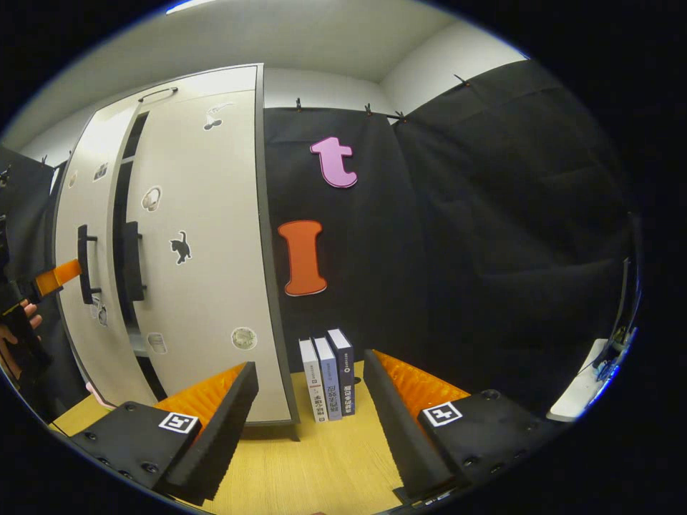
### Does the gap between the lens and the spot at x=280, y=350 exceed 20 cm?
yes

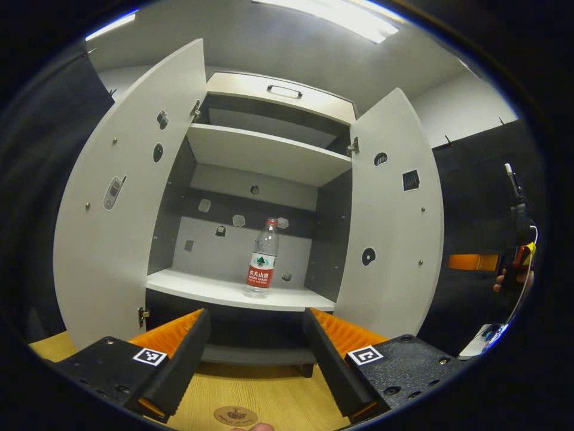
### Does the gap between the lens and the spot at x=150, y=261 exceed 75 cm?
no

